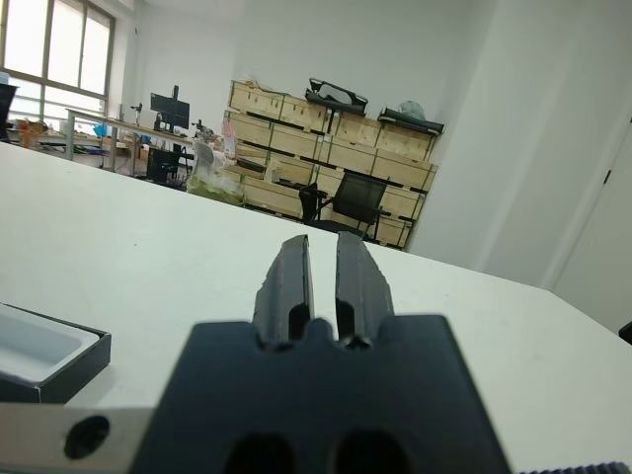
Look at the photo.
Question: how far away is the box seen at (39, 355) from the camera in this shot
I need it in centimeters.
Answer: Close to 15.8 cm.

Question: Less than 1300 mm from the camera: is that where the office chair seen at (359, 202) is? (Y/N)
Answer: N

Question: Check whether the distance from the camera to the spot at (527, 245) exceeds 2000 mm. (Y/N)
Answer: Y

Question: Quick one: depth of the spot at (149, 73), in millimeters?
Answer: That's 3502 mm.

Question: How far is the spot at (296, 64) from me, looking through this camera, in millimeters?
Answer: About 2956 mm.

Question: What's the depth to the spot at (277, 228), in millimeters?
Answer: It's about 584 mm away.

